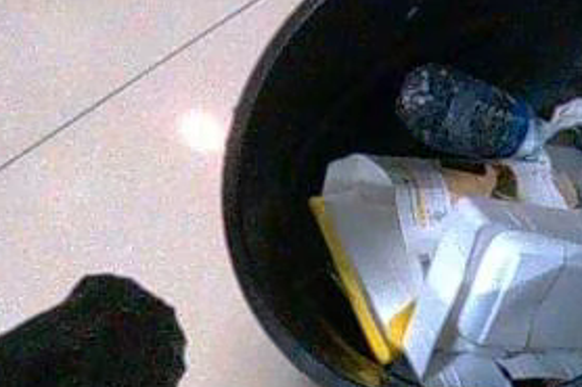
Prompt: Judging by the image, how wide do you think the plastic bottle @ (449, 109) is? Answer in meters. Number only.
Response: 0.046

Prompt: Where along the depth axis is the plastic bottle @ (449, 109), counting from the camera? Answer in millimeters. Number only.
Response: 478

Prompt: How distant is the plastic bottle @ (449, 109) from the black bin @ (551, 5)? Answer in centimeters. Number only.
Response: 7.9

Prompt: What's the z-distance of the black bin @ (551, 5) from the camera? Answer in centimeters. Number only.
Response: 45.8

